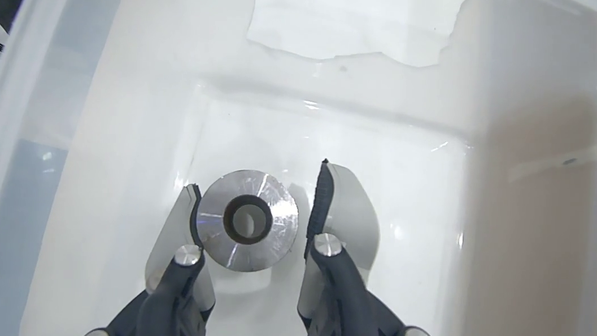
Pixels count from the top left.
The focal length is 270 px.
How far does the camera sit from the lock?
can't see any lock
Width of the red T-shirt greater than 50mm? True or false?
no red T-shirt in this image
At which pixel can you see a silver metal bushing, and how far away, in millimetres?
(277, 232), 100mm
